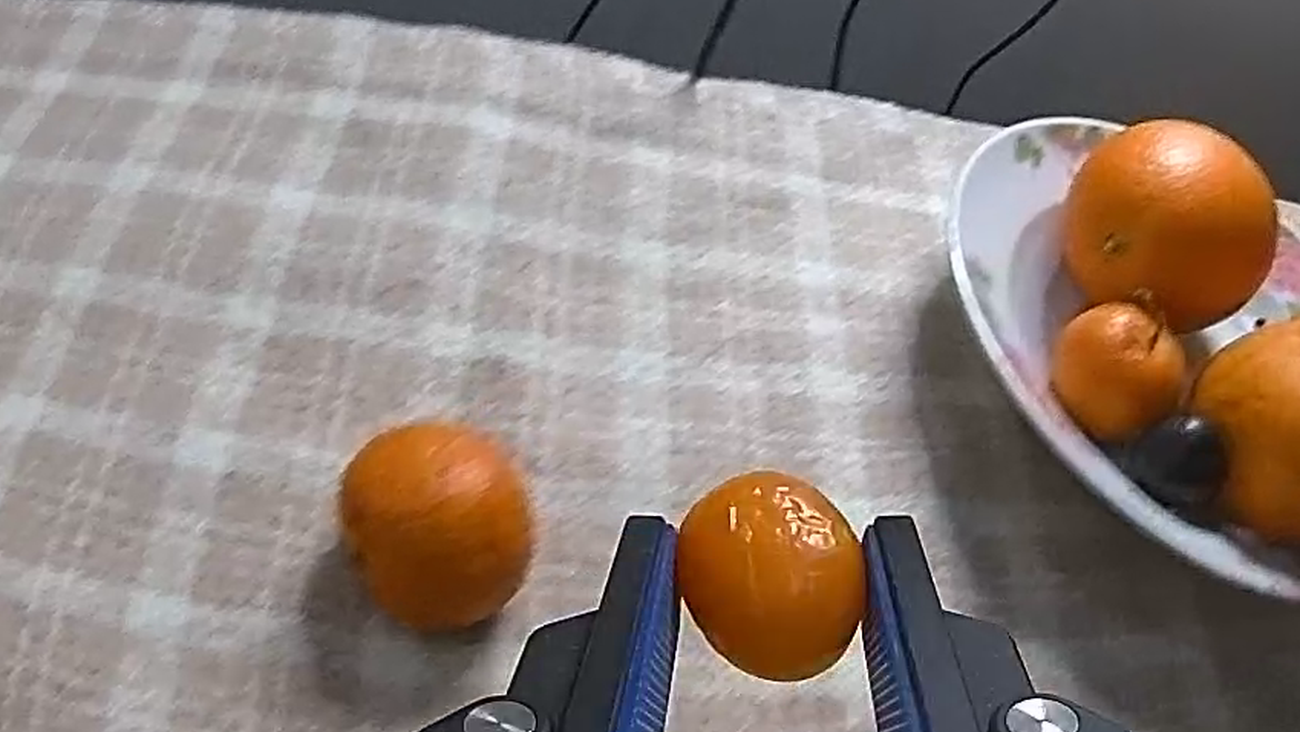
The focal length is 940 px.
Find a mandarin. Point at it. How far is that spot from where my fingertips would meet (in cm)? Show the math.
Where the fingertips would meet: pixel (770, 549), depth ≈ 13.1 cm
Mandarin: pixel (770, 576), depth ≈ 11.3 cm
Ahead = object depth - fingertip depth = 11.3 - 13.1 = -1.8 cm
Right of the fingertips ≈ 0.0 cm
Down from the fingertips ≈ -0.1 cm
Distance = √(ahead² + right² + down²) = √((-1.8)² + 0.0² + (-0.1)²) = 1.8 cm
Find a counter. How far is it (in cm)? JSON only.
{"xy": [25, 282], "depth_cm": 17.8}
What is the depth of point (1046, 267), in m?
0.28
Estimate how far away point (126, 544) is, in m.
0.15
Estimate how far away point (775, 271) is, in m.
0.26
